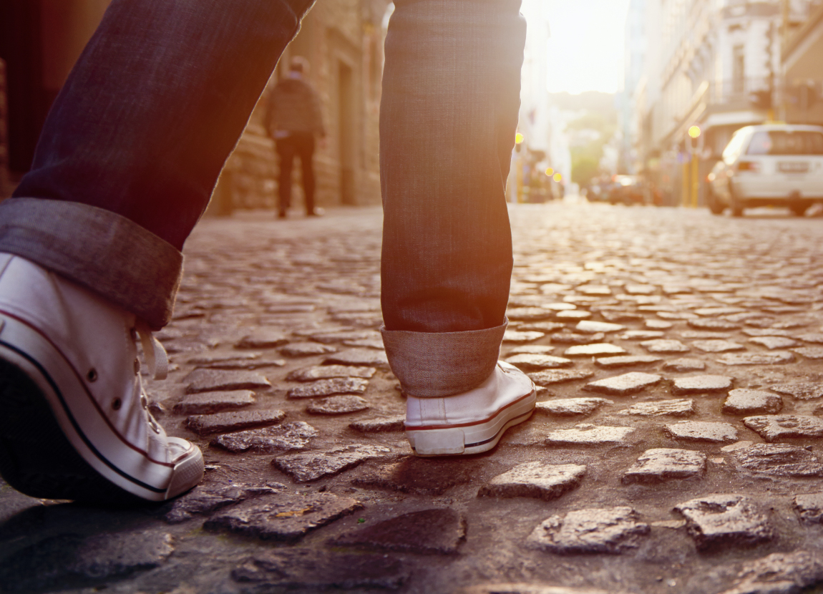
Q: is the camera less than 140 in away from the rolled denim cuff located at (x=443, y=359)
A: yep
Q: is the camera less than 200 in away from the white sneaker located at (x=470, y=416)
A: yep
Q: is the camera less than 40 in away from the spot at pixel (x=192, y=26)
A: nope
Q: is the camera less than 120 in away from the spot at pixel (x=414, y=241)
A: yep
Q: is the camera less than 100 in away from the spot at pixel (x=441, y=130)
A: yep
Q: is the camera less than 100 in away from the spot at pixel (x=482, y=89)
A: yep
